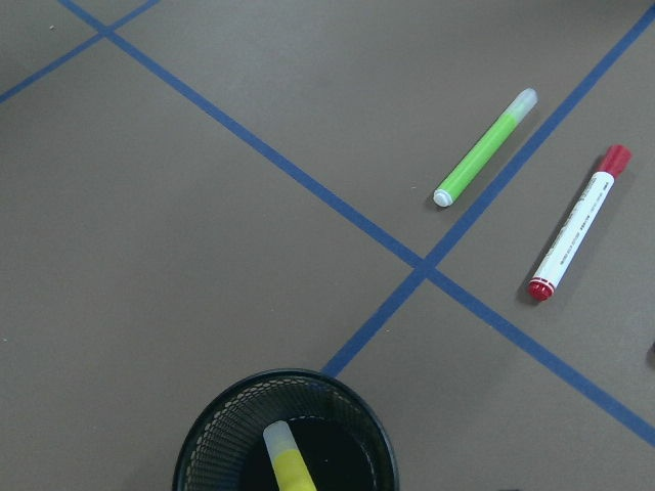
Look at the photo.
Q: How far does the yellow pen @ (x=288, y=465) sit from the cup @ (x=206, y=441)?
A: Around 5.5cm, point to point.
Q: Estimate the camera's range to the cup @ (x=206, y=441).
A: I'd estimate 20.9cm.
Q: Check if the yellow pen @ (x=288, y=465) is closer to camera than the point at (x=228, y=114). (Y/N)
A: Y
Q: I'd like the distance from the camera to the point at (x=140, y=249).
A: About 35.6cm.
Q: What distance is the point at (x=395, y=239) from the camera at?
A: 34.6cm or so.
